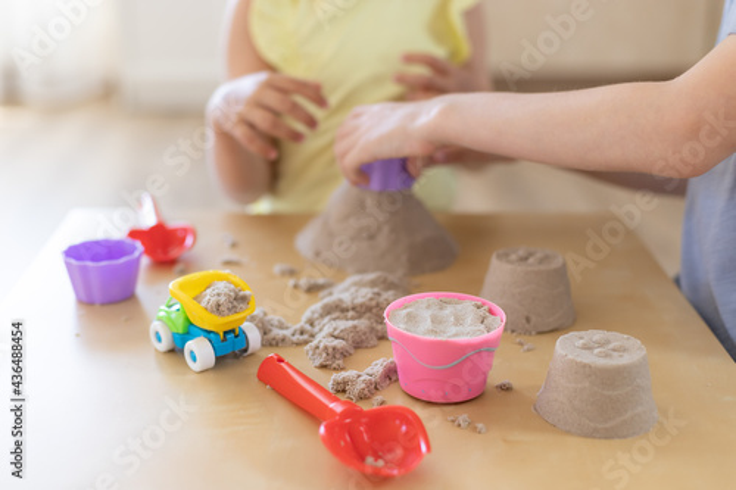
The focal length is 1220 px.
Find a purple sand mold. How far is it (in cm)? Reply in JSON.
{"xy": [103, 270], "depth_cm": 101.1}
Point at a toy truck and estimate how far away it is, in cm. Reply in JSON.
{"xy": [202, 322], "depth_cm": 91.6}
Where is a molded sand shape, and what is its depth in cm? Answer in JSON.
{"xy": [377, 234], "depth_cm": 111.3}
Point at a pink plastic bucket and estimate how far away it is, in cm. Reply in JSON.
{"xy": [443, 356], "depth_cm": 85.3}
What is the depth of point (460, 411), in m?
0.86
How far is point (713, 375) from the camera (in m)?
0.91
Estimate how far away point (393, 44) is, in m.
1.41
